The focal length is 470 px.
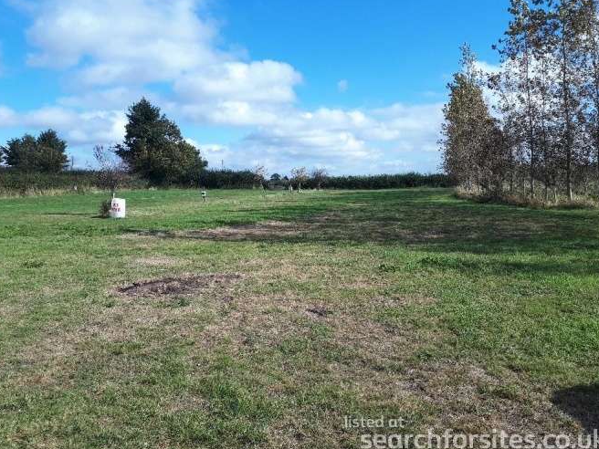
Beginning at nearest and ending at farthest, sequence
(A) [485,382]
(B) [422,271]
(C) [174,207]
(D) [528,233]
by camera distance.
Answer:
(A) [485,382] < (B) [422,271] < (D) [528,233] < (C) [174,207]

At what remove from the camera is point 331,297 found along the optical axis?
6204 mm

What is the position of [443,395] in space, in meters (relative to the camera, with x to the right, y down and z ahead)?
(1.06, 1.26, 3.45)

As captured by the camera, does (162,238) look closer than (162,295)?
No

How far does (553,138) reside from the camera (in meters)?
22.0

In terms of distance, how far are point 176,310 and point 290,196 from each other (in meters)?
34.4

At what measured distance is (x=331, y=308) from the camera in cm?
573

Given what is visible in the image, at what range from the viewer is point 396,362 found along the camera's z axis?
406 centimetres

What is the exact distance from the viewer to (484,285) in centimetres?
659

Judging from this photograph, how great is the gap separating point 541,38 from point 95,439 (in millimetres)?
24262

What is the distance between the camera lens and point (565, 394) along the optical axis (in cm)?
339

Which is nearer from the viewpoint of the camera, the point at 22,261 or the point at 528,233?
the point at 22,261

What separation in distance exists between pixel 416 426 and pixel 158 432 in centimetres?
168

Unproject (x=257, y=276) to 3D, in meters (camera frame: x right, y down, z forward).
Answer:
(-0.66, 0.84, 7.49)

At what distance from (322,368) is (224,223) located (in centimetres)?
1231

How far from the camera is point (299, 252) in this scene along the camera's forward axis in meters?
9.80

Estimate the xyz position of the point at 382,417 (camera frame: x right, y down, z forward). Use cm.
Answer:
(56, 131, 317)

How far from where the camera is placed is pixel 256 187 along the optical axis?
66.0 m

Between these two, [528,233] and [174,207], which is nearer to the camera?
[528,233]

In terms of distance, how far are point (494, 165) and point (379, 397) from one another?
81.7ft

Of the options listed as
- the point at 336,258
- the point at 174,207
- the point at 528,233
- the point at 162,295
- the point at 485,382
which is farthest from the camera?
the point at 174,207

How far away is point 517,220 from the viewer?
50.8 feet

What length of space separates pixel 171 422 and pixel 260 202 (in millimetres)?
27439
